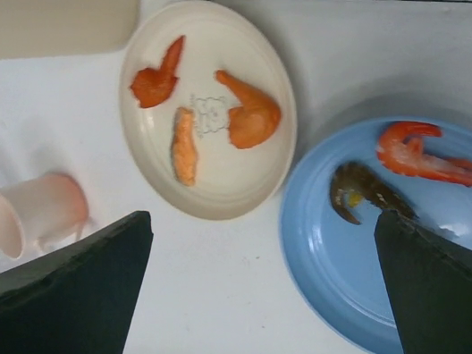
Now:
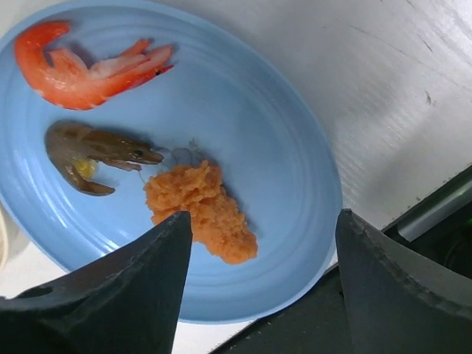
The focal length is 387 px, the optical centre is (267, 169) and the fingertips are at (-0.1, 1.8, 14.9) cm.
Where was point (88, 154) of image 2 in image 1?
[366, 194]
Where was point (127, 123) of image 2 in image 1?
[406, 192]
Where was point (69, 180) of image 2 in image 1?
[332, 198]
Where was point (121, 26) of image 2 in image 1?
[463, 147]
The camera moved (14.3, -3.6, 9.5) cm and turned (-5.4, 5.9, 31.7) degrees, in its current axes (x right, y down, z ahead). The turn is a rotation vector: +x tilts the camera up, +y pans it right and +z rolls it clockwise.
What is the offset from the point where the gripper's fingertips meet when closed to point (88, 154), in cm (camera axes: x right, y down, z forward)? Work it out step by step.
In image 1: (366, 194)
Lens distortion: small
With the camera's turn undone = (366, 194) rotated by (5.4, -5.9, -31.7) degrees = (315, 115)
Shift in x = 315 − 88 = 227 px
Pixels from centre = 315 − 267 = 48 px
Depth = (focal length × move right − pixels from centre × move ahead) ÷ shift = (387 × 14.3 − 48 × 9.5) ÷ 227 = (5534.1 − 456) ÷ 227 = 5078.1 ÷ 227 = 22.4 cm
Right of the camera = (x − centre x) × depth ÷ focal length = (88 − 267) × 22.4 ÷ 387 = -10.4 cm
Down from the camera = (y − centre y) × depth ÷ focal length = (154 − 169) × 22.4 ÷ 387 = -0.9 cm
Offset = (right, down, depth) − fingertips = (-10.4, -0.9, 22.4) − (-0.1, 1.8, 14.9) = (-10.3, -2.7, 7.5) cm
Between the fingers? no
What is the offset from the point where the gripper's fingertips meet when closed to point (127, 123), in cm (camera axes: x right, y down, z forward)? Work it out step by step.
In image 1: (406, 192)
Lens distortion: small
With the camera's turn undone = (406, 192) rotated by (5.4, -5.9, -31.7) degrees = (347, 93)
Shift in x = 347 − 127 = 220 px
Pixels from centre = 347 − 267 = 80 px
Depth = (focal length × move right − pixels from centre × move ahead) ÷ shift = (387 × 14.3 − 80 × 9.5) ÷ 220 = (5534.1 − 760) ÷ 220 = 4774.1 ÷ 220 = 21.7 cm
Right of the camera = (x − centre x) × depth ÷ focal length = (127 − 267) × 21.7 ÷ 387 = -7.9 cm
Down from the camera = (y − centre y) × depth ÷ focal length = (123 − 169) × 21.7 ÷ 387 = -2.6 cm
Offset = (right, down, depth) − fingertips = (-7.9, -2.6, 21.7) − (-0.1, 1.8, 14.9) = (-7.8, -4.4, 6.8) cm
Between the fingers? no
